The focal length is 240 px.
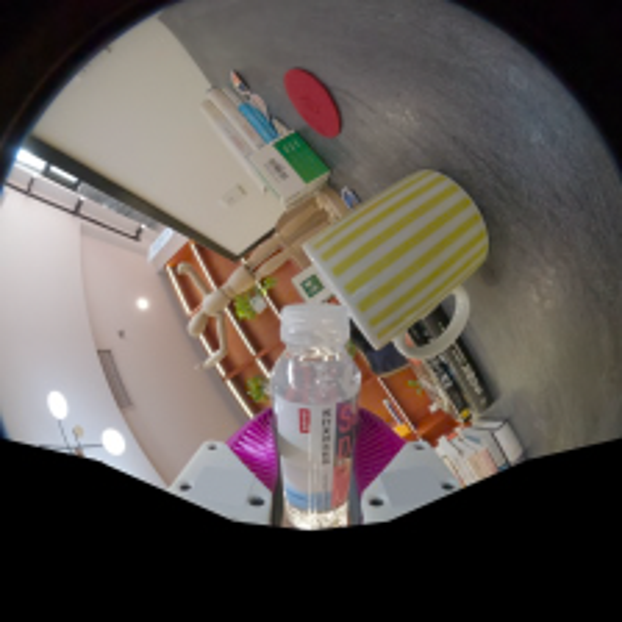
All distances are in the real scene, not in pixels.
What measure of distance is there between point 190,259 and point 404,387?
9.164ft

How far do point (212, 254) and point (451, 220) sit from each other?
2832 mm

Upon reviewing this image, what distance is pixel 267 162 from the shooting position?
0.904 ft

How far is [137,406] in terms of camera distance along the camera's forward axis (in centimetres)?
134.0

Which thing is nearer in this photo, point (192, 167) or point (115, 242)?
point (192, 167)

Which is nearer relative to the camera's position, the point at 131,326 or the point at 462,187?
the point at 462,187

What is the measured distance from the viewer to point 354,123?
0.500ft

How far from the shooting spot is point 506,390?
184 millimetres

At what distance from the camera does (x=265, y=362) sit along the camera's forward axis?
2406mm

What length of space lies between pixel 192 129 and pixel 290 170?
0.532 meters

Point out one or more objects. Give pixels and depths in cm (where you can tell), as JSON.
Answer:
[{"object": "grey speckled bench", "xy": [459, 98]}, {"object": "yellow-and-white striped cup", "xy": [404, 245], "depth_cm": 11.2}]

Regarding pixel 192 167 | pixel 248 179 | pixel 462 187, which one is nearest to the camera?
pixel 462 187

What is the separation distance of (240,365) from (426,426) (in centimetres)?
212.2

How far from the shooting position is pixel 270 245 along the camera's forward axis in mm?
367

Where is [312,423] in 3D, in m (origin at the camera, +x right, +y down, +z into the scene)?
(0.000, 0.049, 0.096)

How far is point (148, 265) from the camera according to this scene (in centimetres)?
244.4

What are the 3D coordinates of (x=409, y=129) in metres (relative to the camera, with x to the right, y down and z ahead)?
(0.059, -0.109, 0.106)

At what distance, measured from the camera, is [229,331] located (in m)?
2.563
